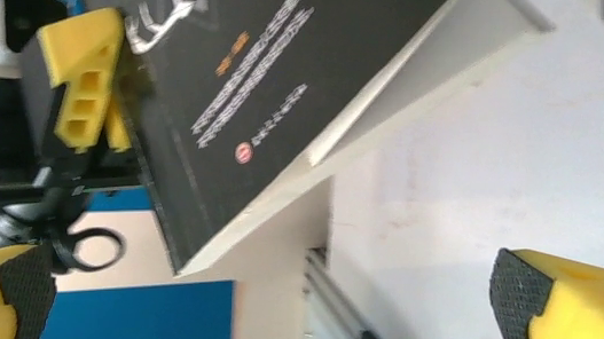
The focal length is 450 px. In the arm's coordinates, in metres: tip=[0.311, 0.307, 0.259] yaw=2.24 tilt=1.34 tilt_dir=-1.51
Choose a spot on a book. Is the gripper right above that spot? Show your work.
Book: pixel (268, 16)
Spot straight below the gripper: right of the image
Offset right in the image ≈ -0.027 m
Offset up in the image ≈ 0.064 m
Image right, in the arm's axes = (cos(yaw), sin(yaw)) = (cos(2.24), sin(2.24)) = (-0.620, 0.784)
Image up, in the arm's axes = (-sin(yaw), cos(yaw)) = (-0.784, -0.620)
Move = offset right × image right + offset up × image up = -0.027 × (-0.620, 0.784) + 0.064 × (-0.784, -0.620) = (-0.033, -0.061) m
Goal = tip + move = (0.311, 0.307) + (-0.033, -0.061) = (0.278, 0.246) m
Length of the move = √((-0.033)² + (-0.061)²) = 0.069 m
Lined up (within 0.02 m)? 0.069 ≥ 0.02, so no
